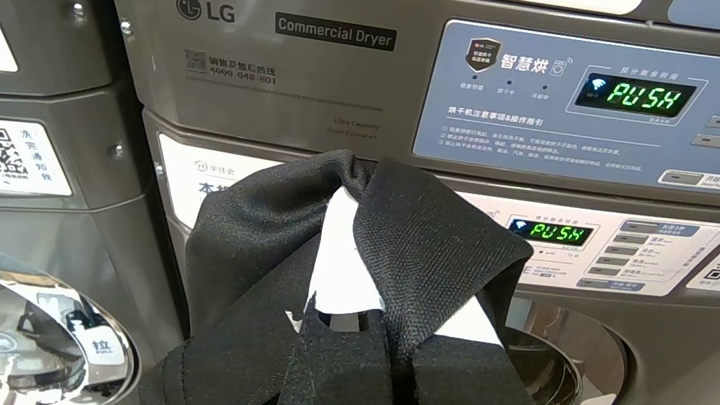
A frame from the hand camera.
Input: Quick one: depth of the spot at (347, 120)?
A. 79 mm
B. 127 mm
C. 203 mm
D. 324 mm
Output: D.
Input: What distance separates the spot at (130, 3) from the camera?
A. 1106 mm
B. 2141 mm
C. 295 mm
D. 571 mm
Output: C.
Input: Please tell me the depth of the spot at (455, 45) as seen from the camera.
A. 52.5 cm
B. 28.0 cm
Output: B.
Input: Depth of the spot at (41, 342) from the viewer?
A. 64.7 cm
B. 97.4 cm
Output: A.
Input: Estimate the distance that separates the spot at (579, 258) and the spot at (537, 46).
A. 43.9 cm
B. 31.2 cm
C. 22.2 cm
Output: C.
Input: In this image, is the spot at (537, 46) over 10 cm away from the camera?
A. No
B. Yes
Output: B.
